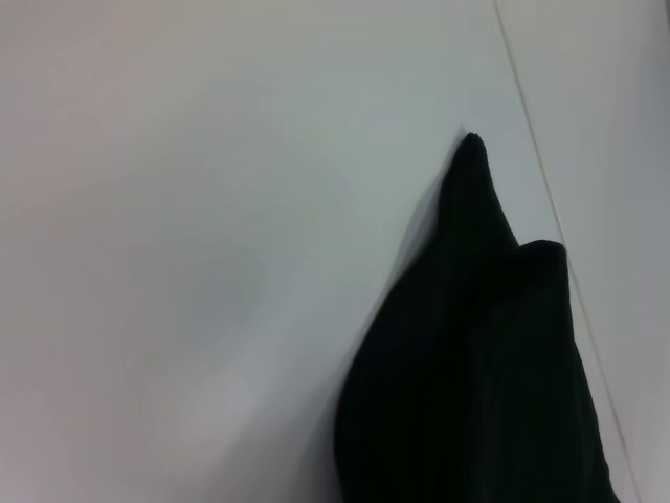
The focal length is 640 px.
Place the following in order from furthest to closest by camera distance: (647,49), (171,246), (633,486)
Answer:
(647,49), (633,486), (171,246)

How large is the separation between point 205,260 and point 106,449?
0.168 feet

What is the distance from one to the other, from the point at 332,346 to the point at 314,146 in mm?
65

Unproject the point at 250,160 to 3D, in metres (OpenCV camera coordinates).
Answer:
(-0.022, -0.027, 0.180)

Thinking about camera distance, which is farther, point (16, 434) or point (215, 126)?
point (215, 126)

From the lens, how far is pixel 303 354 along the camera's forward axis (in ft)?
0.65

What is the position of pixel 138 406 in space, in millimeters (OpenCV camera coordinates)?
(-44, 35, 148)

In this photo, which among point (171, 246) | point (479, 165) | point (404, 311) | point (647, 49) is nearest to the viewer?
point (171, 246)

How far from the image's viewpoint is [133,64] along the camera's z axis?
5.92 inches

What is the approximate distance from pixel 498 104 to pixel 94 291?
0.25 metres

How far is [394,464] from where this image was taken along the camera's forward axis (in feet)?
0.73

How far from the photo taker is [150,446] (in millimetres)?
150

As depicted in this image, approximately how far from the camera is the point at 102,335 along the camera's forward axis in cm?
14.1

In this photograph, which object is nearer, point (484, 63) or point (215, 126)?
point (215, 126)

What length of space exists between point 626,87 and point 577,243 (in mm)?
237

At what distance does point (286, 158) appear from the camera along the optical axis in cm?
19.3

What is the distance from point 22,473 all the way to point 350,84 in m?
0.16

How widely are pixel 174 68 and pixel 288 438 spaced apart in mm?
108

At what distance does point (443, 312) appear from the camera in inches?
10.16

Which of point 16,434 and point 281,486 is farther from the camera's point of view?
point 281,486

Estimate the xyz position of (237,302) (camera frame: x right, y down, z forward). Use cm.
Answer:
(-2.5, 1.3, 17.5)

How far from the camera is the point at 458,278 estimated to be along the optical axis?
0.27m

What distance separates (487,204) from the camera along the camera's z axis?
0.30 m
